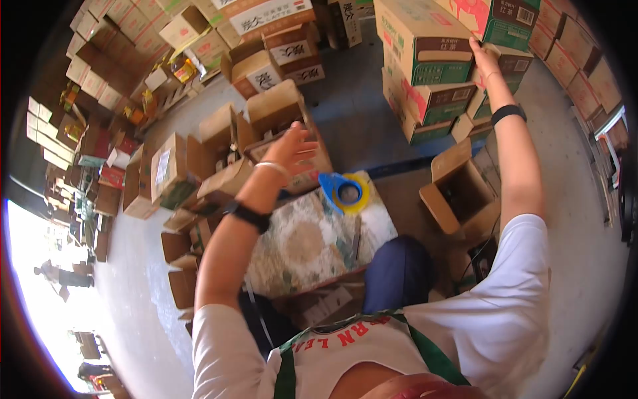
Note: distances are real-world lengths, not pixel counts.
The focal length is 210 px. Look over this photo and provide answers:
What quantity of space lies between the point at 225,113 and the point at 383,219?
0.64m

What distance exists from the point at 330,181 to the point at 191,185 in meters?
0.50

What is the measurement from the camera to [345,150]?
33.29 inches

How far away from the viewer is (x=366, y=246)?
0.63 m

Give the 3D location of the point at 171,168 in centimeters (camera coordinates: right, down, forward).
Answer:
(-53.3, -9.8, 57.4)

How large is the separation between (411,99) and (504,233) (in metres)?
0.54

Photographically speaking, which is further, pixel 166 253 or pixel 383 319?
pixel 166 253

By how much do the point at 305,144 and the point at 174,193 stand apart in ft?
1.76

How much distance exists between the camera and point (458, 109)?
539 mm

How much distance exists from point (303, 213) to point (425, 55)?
23.96 inches

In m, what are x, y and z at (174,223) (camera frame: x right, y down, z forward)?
(-0.636, 0.117, 0.700)

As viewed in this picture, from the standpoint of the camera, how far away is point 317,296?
0.82 m

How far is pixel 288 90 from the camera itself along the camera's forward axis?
0.55 metres

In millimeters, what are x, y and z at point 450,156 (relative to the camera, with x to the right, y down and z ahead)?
(380, -118, 519)

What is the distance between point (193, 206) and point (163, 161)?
220 millimetres

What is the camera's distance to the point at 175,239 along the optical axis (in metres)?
0.73

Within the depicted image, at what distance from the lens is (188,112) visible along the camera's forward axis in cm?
149.3

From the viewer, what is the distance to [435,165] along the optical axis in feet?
1.72

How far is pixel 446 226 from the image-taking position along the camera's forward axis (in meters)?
0.49
